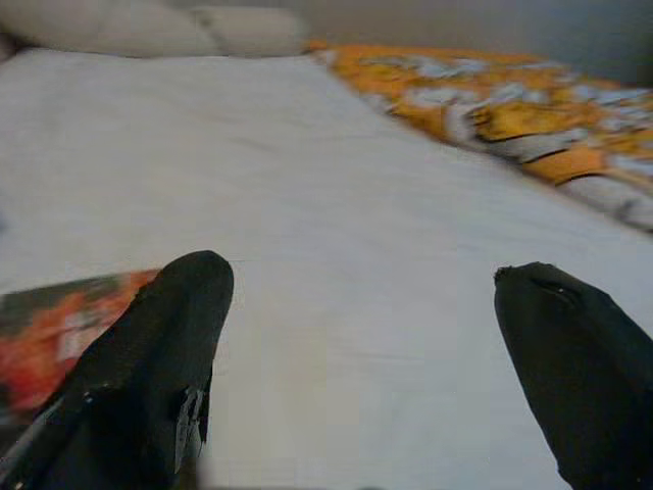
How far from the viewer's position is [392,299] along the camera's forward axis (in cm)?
40.2

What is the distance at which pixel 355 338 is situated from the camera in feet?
1.177

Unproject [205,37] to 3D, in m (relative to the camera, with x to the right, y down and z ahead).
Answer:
(-0.301, -0.498, 0.996)

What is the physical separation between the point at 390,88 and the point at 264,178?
0.484 m

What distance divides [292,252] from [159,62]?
72.2 cm

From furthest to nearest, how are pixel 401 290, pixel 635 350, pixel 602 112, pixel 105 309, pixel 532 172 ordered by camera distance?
pixel 602 112 → pixel 532 172 → pixel 401 290 → pixel 105 309 → pixel 635 350

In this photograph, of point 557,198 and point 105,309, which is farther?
point 557,198

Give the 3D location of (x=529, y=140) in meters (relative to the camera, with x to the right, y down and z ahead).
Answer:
(0.301, -0.159, 0.633)

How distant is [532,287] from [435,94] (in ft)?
2.948

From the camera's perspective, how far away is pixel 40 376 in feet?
0.925

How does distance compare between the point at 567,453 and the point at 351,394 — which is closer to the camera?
the point at 567,453

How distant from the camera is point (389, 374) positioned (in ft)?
1.098

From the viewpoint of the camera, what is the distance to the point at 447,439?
0.298 m

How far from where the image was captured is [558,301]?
0.078 meters

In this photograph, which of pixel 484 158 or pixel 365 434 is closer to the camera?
pixel 365 434

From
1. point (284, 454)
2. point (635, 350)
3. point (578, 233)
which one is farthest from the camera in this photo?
point (578, 233)

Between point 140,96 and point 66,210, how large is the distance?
0.413 meters

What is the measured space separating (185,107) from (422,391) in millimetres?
667

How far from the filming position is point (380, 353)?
349mm

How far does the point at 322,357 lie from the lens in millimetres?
339

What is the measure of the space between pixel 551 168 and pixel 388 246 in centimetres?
31.8

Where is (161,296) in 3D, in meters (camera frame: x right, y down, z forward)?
(-0.031, 0.009, 0.076)

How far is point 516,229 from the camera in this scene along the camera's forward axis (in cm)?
52.5
